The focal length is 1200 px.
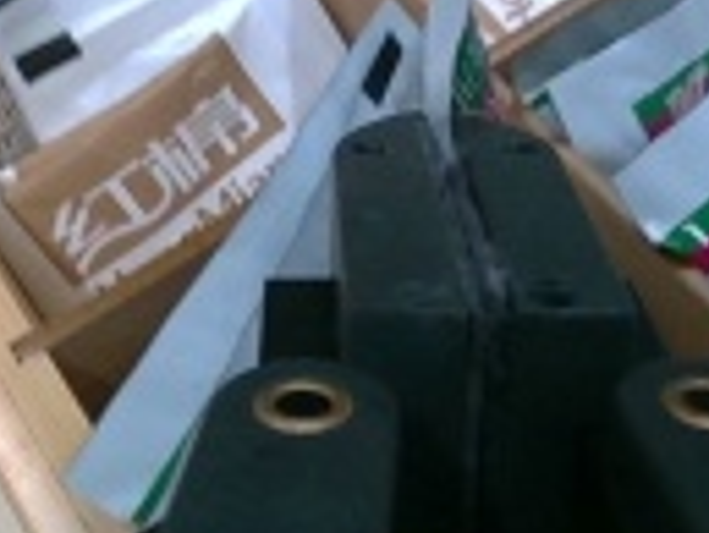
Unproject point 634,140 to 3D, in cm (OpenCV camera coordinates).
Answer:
(3.5, -1.6, 15.1)

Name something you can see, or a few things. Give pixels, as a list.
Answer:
- silvery sachet (250,282)

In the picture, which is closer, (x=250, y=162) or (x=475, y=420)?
(x=475, y=420)

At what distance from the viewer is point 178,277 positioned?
0.499 ft

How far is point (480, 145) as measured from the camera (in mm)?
111

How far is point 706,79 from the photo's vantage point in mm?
157

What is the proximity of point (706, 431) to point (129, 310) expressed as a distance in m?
0.095

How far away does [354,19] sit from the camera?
182 millimetres

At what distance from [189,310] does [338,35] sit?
0.075m

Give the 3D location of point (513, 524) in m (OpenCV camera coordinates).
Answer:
(0.011, 0.017, 0.082)

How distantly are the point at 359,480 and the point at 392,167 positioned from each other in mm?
41

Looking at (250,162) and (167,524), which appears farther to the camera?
(250,162)

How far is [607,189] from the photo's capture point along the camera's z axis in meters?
0.146

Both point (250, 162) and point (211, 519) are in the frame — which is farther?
point (250, 162)

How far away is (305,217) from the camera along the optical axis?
0.121 metres

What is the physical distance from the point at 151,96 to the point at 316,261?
0.081 m

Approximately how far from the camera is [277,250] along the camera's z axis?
0.120 m

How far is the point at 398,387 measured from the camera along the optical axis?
0.265ft
